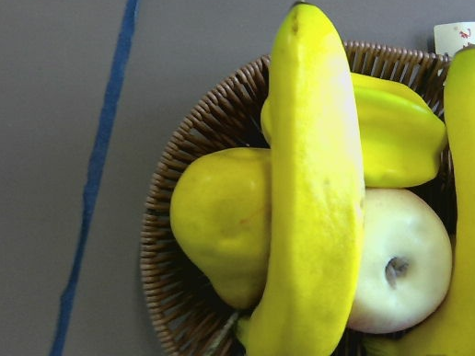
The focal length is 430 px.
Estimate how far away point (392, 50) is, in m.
0.251
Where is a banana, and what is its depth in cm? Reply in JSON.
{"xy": [299, 318], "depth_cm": 17.5}
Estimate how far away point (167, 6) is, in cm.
29.3
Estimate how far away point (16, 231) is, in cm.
27.7
